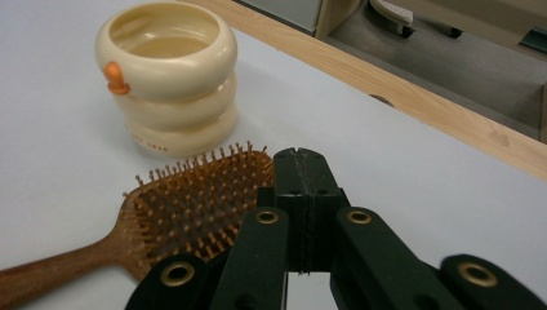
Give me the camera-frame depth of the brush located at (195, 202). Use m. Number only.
0.188
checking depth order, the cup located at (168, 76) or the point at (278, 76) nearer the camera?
cup located at (168, 76)
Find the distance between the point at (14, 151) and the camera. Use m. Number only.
0.240
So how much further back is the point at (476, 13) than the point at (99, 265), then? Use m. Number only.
0.879
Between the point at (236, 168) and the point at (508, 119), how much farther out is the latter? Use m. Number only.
1.123
